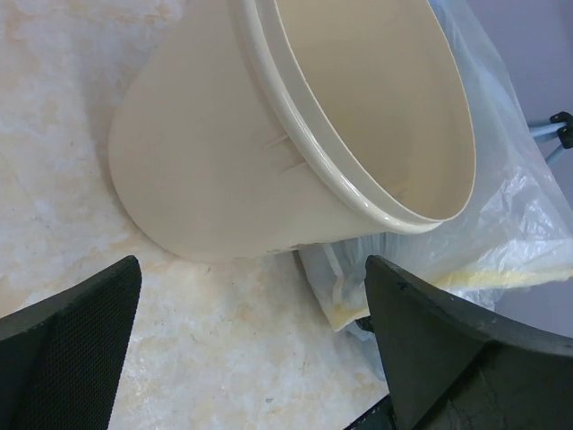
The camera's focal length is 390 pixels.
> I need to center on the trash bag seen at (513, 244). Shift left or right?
Right
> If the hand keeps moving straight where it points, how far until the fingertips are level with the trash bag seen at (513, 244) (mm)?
100 mm
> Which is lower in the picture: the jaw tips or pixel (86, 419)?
Pixel (86, 419)
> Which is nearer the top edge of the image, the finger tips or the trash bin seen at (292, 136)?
The trash bin seen at (292, 136)
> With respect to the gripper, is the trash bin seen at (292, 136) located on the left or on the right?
Right
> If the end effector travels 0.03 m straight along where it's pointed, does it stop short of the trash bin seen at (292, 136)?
Yes
